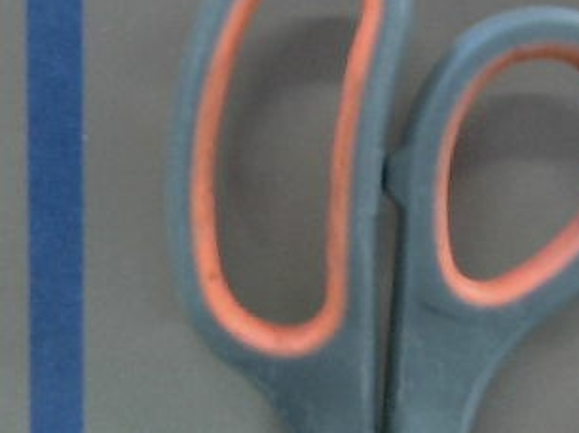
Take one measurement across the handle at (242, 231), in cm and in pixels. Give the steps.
True size ~ 3.7 cm
Endpoints: (170, 226), (373, 242)
Size in the image = sqrt((373 - 170)**2 + (242 - 226)**2) = 204 px
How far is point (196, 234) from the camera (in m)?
0.157
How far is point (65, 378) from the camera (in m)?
0.167
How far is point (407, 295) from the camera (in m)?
0.149
